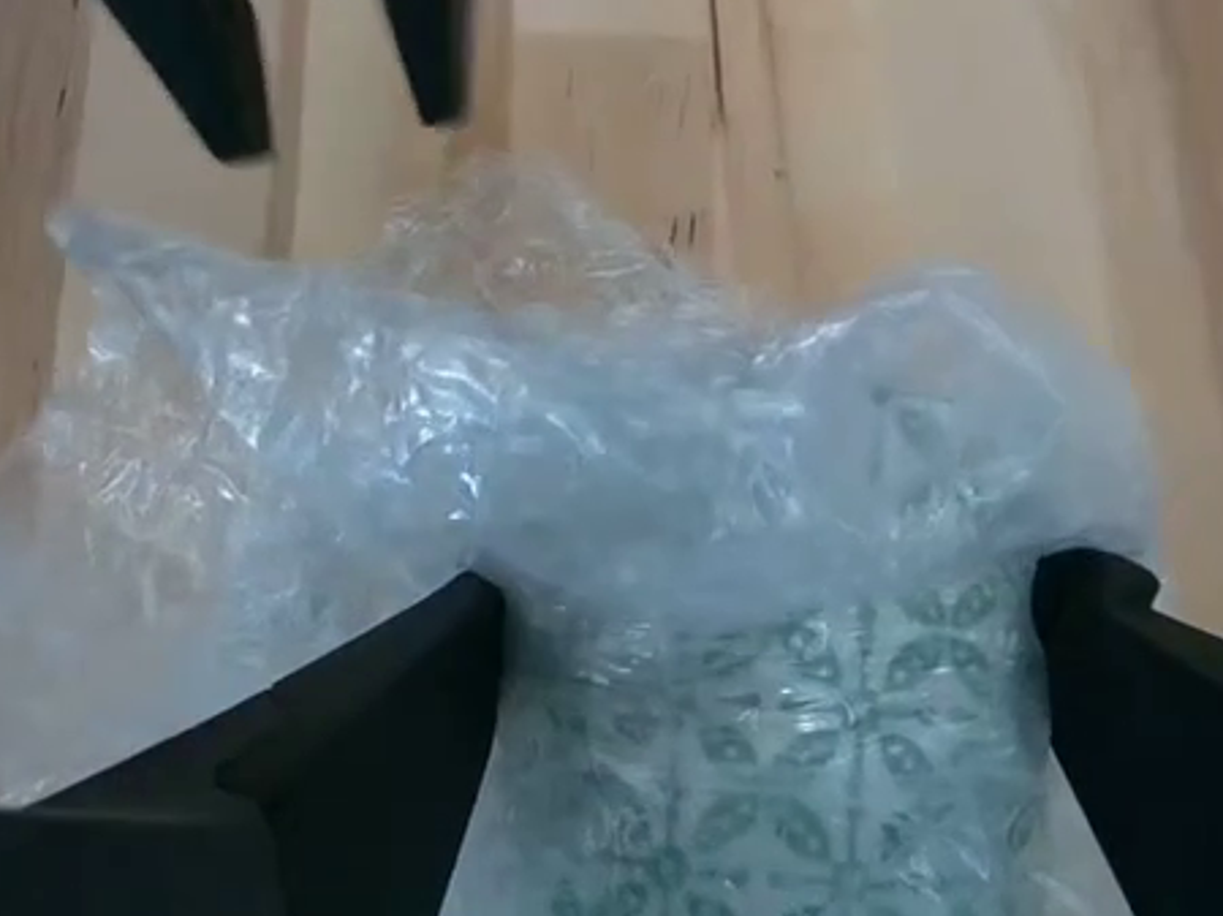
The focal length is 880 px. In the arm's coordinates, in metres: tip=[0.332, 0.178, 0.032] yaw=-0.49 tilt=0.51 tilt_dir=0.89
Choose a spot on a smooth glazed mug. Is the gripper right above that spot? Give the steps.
Smooth glazed mug: pixel (762, 765)
Spot straight below the gripper: (780, 617)
Error right in the picture ≈ -0.003 m
Error up in the picture ≈ -0.018 m
Picture right, in the arm's axes = (cos(yaw), sin(yaw)) = (cos(-0.49), sin(-0.49)) = (0.882, -0.471)
Picture up, in the arm's axes = (-sin(yaw), cos(yaw)) = (0.471, 0.882)
Move = error right * picture right + error up * picture up = -0.003 * (0.882, -0.471) + (-0.018) * (0.471, 0.882) = (-0.011, -0.014) m
Goal = tip + move = (0.332, 0.178) + (-0.011, -0.014) = (0.321, 0.164) m
Distance to move = sqrt((-0.011)^2 + (-0.014)^2) = 0.018 m
Lined up (within 0.02 m)? 0.018 < 0.02, so yes
